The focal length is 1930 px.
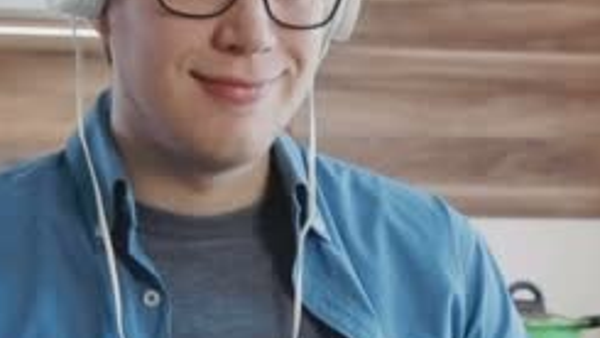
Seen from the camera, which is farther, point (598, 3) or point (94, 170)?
point (598, 3)

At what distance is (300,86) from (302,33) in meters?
0.05

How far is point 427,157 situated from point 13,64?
2.54 ft

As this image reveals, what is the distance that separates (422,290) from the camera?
5.34 ft

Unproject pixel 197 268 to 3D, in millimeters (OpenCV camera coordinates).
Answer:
(-83, 80, 1555)

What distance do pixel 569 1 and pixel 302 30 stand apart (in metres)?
2.22

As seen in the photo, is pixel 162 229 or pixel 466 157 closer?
pixel 162 229

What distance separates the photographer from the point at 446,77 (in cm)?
358

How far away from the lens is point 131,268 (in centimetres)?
153

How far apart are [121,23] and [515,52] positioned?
2140mm

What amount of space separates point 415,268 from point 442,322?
5cm

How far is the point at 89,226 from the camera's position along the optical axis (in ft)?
5.10

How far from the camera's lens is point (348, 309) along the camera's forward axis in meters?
1.55

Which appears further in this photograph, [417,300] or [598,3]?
[598,3]

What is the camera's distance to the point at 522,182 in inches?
141

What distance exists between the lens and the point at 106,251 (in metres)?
1.52

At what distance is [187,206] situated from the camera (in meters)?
1.58

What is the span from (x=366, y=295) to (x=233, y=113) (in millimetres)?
206

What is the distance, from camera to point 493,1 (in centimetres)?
361

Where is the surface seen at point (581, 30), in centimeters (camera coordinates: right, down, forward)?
(53, -26, 365)

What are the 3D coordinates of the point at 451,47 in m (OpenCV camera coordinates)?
(0.28, -0.22, 3.58)
